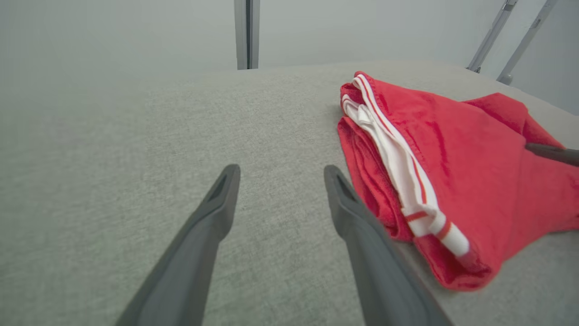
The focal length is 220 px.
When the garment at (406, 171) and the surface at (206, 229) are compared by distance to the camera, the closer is the surface at (206, 229).
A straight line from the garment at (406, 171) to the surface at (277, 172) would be 3.5 inches long.
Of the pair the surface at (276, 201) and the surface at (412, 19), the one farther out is the surface at (412, 19).
